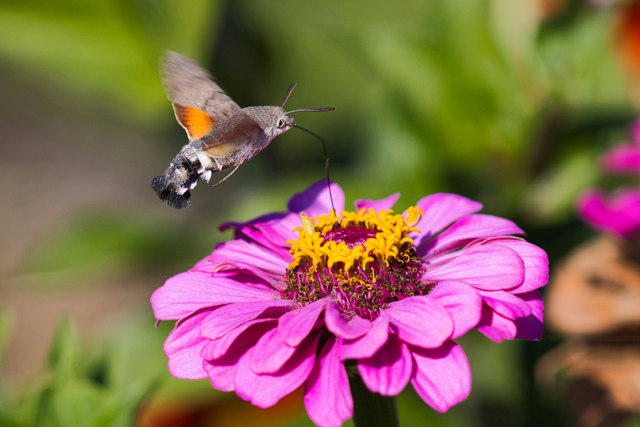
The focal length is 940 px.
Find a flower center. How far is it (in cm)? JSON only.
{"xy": [356, 261], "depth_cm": 20.3}
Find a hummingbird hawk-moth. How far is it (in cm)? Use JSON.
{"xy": [212, 129], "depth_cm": 21.8}
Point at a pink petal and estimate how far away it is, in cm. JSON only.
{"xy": [201, 294], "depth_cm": 19.3}
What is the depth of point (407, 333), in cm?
17.5
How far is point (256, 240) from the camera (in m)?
0.216
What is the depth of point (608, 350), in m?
0.259
